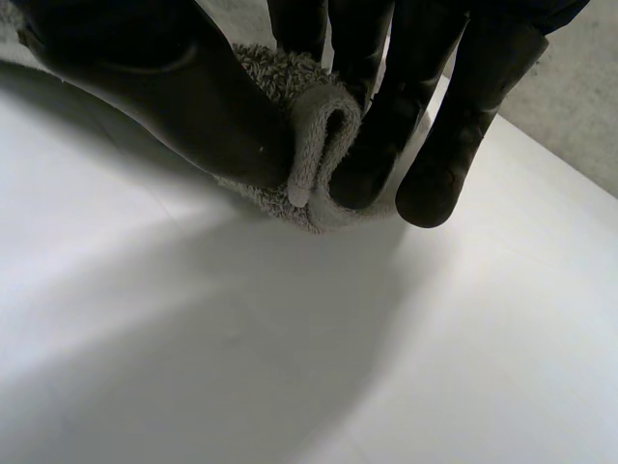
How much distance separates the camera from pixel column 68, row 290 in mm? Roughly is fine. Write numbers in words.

One hundred five millimetres

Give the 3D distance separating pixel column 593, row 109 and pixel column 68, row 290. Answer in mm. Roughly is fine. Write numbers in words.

Five hundred ninety-five millimetres

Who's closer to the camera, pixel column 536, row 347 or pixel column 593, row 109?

Pixel column 536, row 347

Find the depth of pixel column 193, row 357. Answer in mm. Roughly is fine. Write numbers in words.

One hundred six millimetres

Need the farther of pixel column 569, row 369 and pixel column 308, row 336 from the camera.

Pixel column 569, row 369

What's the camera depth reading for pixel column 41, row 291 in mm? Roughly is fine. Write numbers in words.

One hundred two millimetres

